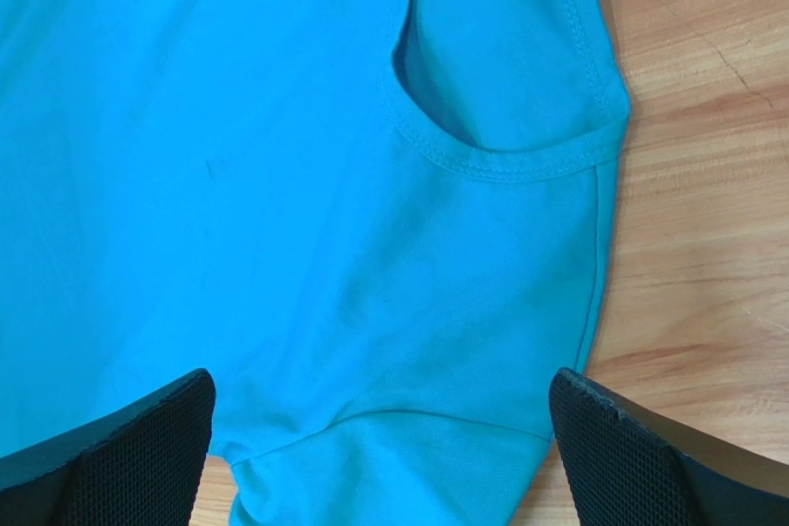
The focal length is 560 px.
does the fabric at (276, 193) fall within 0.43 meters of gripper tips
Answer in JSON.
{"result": true}
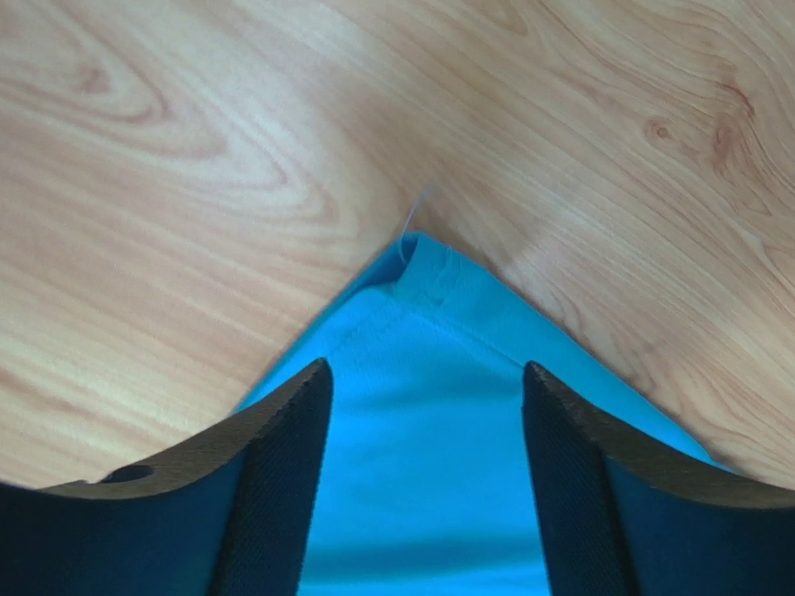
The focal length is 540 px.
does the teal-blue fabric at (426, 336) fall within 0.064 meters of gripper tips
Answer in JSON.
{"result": true}
